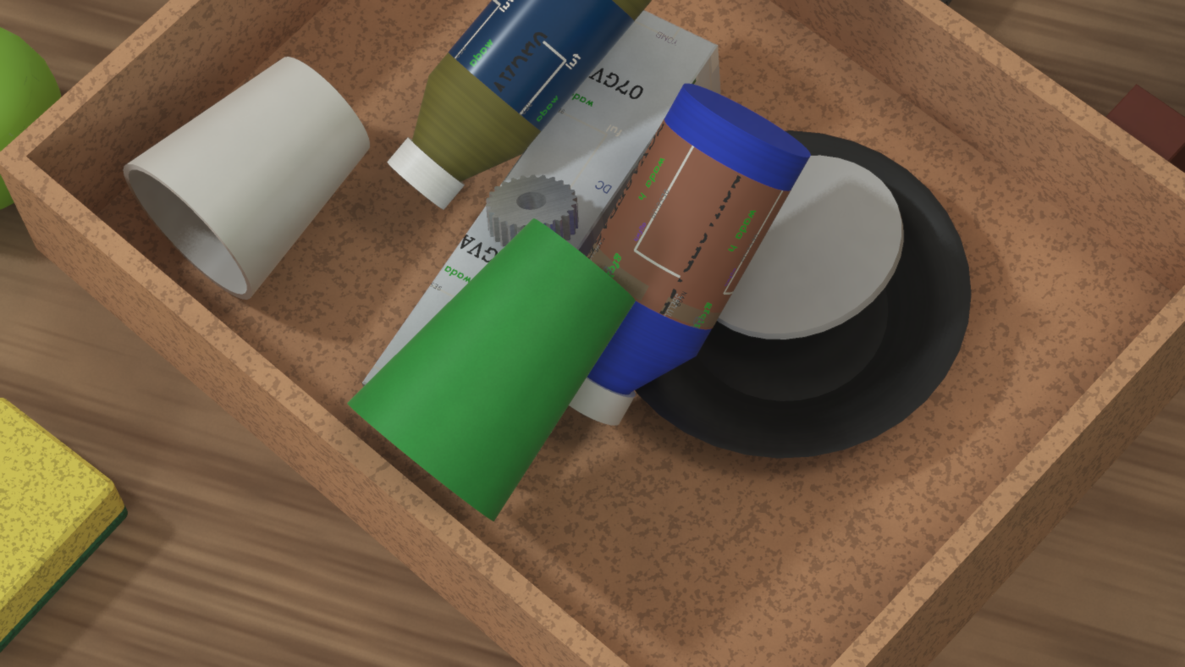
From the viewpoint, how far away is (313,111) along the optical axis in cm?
122.7

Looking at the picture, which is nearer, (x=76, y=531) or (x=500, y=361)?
(x=500, y=361)

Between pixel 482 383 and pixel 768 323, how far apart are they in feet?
0.47

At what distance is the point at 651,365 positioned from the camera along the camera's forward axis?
3.859ft

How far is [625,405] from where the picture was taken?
1193 millimetres

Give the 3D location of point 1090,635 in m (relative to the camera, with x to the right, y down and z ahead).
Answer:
(0.192, 0.116, 1.171)

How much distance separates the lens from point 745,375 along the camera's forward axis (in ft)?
4.02

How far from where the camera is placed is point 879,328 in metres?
1.23

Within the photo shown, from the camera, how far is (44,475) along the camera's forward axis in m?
1.20

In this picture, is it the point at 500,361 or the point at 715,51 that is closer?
the point at 500,361

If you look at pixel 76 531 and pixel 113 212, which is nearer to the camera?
pixel 76 531

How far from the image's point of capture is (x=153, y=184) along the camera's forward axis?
4.116 feet

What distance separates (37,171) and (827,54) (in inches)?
13.21

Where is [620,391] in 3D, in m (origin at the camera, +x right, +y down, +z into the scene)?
(0.011, 0.023, 1.189)

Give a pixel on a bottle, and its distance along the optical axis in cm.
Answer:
(505, 86), 120.7 cm

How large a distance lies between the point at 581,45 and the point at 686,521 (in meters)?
0.19

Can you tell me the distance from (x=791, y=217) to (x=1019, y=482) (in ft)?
0.55

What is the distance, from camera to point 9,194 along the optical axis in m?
1.26
